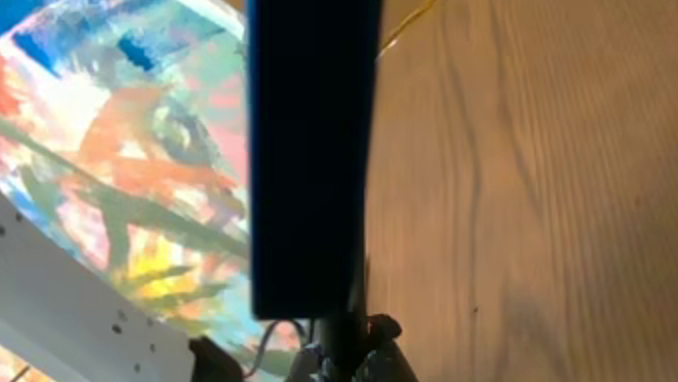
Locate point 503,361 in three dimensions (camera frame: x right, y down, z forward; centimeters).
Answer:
(10.7, 11.0, 43.0)

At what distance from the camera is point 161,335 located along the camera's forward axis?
1.418 ft

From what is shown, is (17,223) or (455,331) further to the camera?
(455,331)

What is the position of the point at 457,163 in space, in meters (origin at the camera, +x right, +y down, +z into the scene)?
(0.107, -0.026, 0.593)

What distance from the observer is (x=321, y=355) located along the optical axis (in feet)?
0.290

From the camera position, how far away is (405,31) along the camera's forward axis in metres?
0.855

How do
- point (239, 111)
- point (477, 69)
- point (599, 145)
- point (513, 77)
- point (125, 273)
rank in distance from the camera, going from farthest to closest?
1. point (125, 273)
2. point (239, 111)
3. point (477, 69)
4. point (513, 77)
5. point (599, 145)

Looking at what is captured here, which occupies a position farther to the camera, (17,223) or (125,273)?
(125,273)

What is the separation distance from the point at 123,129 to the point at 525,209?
758mm

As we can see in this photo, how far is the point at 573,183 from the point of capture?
1.495ft

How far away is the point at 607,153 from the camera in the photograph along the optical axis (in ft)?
1.450

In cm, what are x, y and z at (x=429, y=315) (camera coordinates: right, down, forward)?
(7.0, 9.7, 51.8)

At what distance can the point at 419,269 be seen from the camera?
56.0 cm

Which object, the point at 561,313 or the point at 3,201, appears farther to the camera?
the point at 561,313

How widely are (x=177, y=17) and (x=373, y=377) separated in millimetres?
887

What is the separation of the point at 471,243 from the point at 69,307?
11.70 inches

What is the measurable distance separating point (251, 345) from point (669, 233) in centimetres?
122.8

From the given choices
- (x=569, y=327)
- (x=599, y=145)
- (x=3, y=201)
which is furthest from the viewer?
(x=599, y=145)

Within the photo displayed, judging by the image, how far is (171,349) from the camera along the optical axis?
1.421 ft

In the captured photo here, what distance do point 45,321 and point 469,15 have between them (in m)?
0.545

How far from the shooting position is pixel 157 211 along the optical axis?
3.914 ft

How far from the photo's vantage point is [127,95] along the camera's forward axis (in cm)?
100.2

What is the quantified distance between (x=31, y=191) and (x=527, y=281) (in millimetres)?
1007
